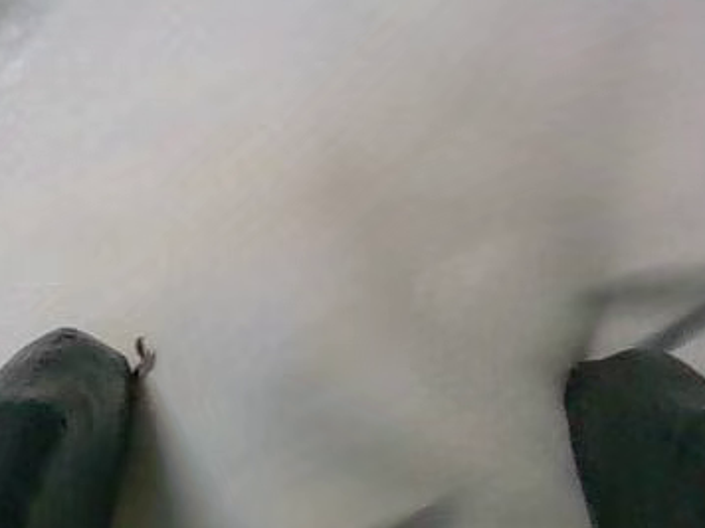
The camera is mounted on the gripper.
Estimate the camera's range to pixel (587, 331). About 9.5 cm.
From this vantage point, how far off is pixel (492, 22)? About 10.6 cm.
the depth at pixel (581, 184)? About 10.0 cm.
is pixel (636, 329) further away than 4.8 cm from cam Yes.
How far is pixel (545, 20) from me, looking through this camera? About 10.5 cm.
